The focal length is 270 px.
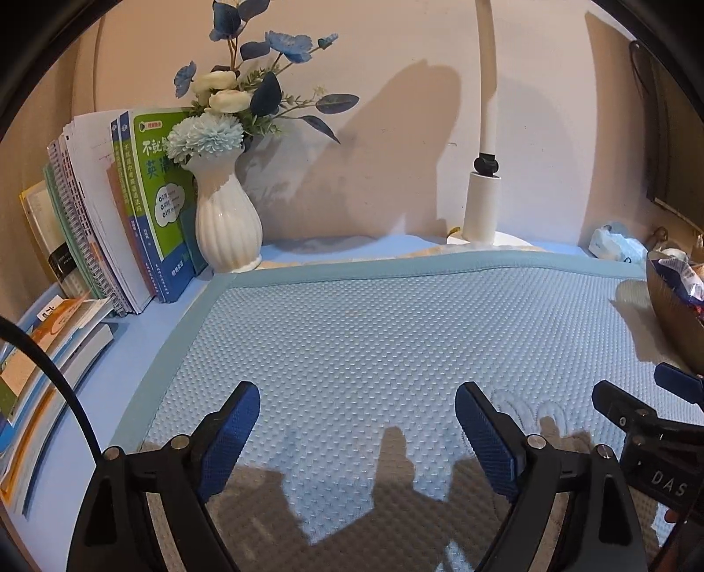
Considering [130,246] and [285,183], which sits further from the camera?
[285,183]

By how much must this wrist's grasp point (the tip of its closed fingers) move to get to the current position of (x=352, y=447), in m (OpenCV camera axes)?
(0.000, 0.046, 0.016)

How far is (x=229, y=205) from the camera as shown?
295mm

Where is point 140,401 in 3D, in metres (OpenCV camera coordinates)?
(-0.179, 0.075, 0.166)

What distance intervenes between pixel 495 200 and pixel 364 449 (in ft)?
1.138

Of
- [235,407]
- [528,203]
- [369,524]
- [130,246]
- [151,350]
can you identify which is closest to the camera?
[235,407]

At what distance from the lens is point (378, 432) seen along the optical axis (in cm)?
15.3

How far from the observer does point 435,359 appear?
0.198m

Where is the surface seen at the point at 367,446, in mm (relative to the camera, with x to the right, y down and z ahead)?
(8, 80, 147)

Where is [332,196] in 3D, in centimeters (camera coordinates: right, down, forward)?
(-3.3, -18.3, 40.2)

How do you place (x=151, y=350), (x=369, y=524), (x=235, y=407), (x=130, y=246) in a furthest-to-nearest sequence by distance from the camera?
(x=130, y=246) → (x=151, y=350) → (x=369, y=524) → (x=235, y=407)

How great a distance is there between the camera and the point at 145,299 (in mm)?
302

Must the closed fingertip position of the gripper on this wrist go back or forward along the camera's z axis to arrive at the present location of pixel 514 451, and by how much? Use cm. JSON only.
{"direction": "back", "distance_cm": 6.9}

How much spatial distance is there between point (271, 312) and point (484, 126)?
34.9 centimetres

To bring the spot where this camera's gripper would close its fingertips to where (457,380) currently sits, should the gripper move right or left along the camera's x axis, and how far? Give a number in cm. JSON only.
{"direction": "right", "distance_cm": 7.5}

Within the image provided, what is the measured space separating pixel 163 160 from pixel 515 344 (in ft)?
1.448

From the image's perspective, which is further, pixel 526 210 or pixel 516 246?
pixel 526 210

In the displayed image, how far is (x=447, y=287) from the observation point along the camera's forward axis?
27.1cm

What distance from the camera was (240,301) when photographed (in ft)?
0.886

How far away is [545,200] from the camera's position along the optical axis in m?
0.362

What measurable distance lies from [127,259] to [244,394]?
0.322 m

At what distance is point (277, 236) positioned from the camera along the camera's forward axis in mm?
446

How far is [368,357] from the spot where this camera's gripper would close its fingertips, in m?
0.075

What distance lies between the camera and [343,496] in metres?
0.121

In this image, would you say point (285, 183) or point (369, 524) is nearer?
point (369, 524)

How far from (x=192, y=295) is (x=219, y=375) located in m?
0.187

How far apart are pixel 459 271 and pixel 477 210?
0.387 ft
